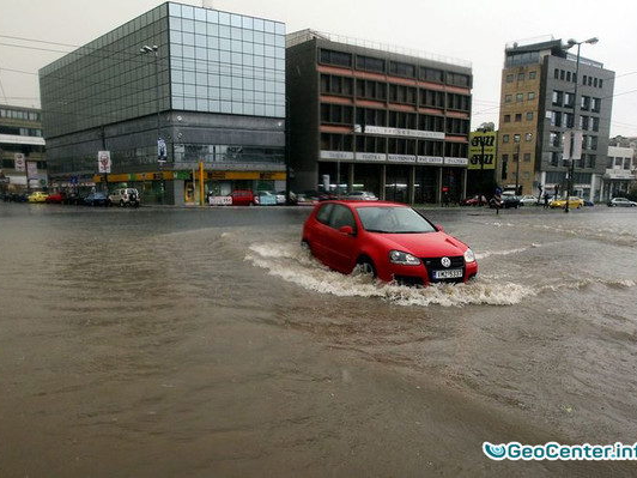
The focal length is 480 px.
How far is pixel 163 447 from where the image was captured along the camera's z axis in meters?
3.07

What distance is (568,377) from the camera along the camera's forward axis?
14.7 feet

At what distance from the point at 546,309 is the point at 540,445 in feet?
13.4

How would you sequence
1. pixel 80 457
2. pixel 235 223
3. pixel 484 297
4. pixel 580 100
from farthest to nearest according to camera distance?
pixel 580 100 → pixel 235 223 → pixel 484 297 → pixel 80 457

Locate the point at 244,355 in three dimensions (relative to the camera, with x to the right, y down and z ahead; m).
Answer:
(-0.74, 1.16, 4.75)

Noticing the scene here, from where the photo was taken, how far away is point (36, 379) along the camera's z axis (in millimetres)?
4021

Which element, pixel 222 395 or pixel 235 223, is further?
pixel 235 223

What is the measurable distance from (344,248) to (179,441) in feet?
18.2

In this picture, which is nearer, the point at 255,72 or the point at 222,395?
the point at 222,395

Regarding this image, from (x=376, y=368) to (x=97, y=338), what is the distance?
9.90 ft

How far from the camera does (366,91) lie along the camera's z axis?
57.2 meters

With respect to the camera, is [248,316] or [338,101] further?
[338,101]

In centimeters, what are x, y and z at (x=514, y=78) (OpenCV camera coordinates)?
(3072, -2520, 7607)

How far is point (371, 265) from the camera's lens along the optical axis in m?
7.58

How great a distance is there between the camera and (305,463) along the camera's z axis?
9.65 ft

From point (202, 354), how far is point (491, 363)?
9.42 feet

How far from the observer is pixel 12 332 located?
531cm

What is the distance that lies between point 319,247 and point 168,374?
5.61 m

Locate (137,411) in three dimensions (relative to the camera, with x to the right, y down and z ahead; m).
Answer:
(-1.35, 1.29, 3.53)

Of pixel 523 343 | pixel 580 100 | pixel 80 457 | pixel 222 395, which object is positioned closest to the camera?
pixel 80 457

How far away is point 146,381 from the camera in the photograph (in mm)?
4066

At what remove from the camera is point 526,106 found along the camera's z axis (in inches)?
2947

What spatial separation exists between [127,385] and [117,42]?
60293 millimetres
